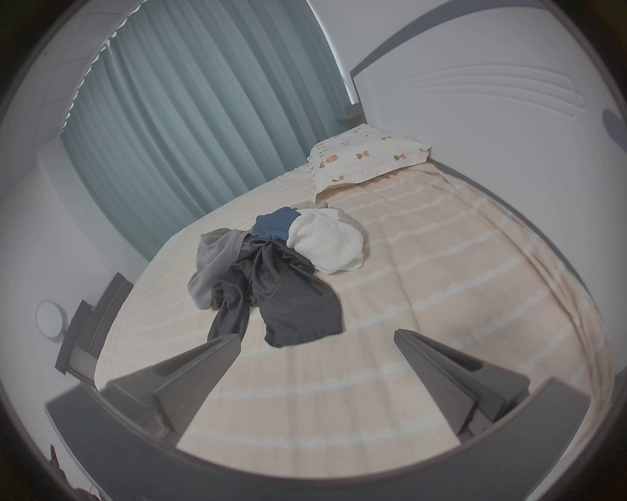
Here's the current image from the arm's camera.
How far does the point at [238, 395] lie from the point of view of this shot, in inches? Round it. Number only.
9
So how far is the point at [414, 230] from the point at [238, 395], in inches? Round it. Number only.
18
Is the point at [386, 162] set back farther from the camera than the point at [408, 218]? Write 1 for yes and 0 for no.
1
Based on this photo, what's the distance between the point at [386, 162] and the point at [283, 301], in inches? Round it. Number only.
21
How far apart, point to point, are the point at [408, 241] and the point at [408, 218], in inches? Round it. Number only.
3
